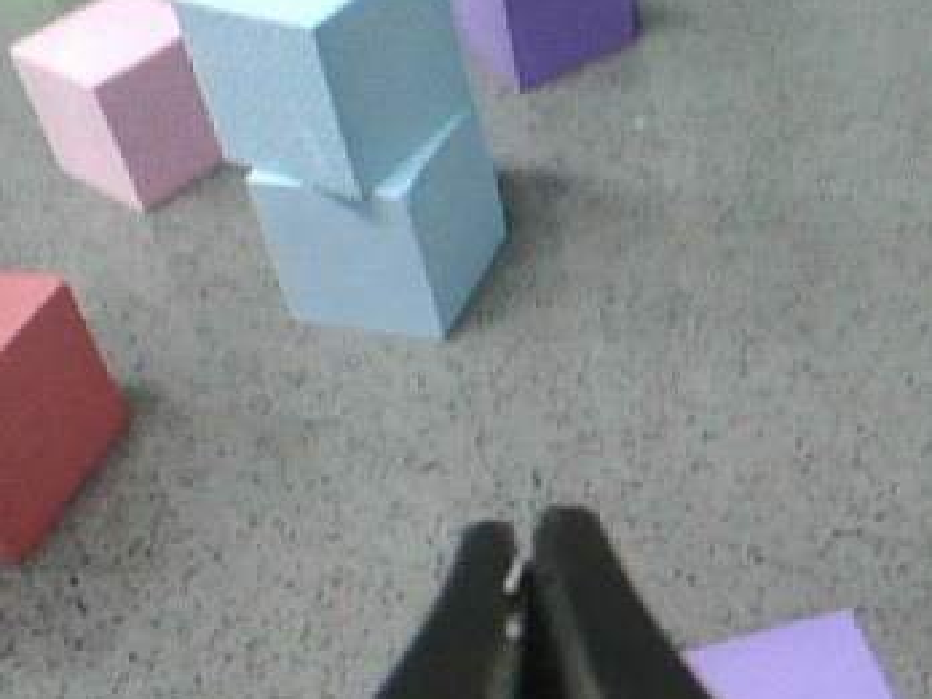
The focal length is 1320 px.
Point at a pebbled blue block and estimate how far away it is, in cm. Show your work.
Position in the image: (395, 258)
Edges: (278, 273), (503, 210)
Apparent size = sqrt((503 - 278)^2 + (273 - 210)^2) = 234 px
Actual size: about 8.1 cm
Distance from the camera = focal length * actual size / apparent size = 1320 * 8.1 / 234 = 45.7 cm
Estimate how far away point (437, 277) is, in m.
0.432
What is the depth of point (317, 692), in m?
0.341
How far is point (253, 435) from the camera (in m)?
0.421
